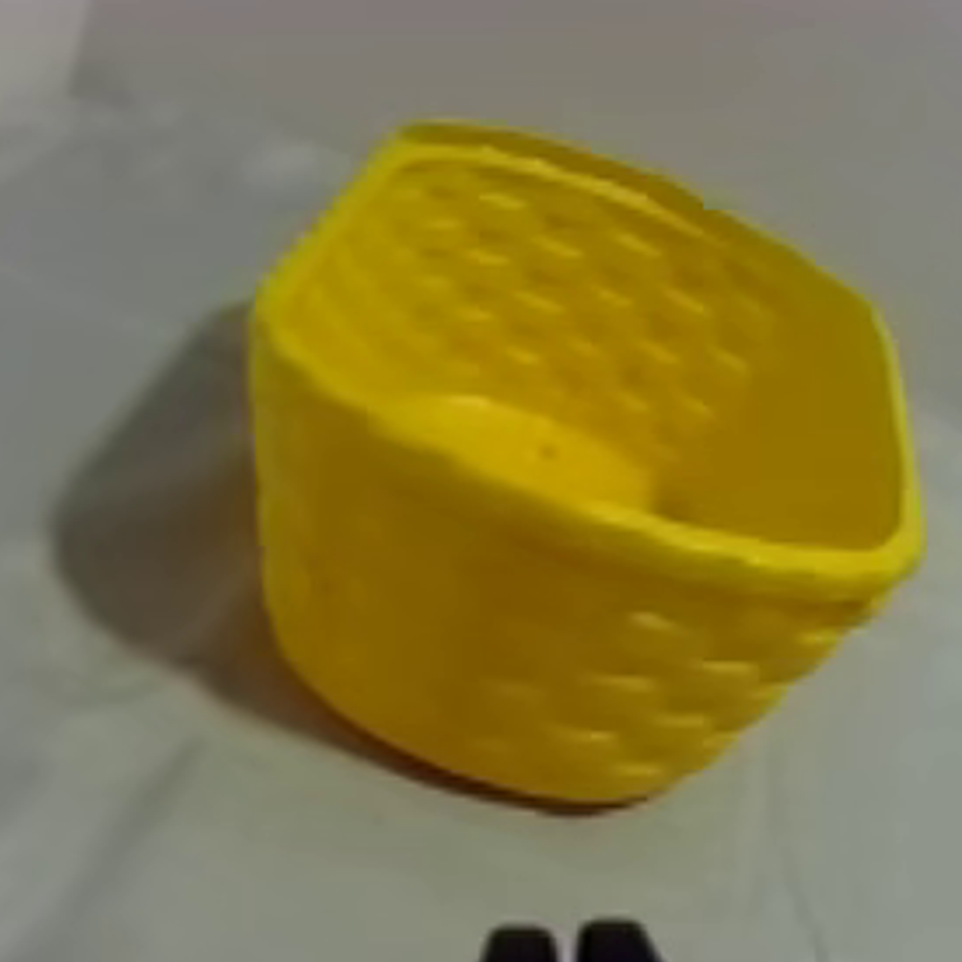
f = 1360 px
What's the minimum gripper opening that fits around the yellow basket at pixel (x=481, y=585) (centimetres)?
Close to 17.2 cm.

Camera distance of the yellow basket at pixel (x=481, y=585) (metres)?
Looks like 0.331 m.

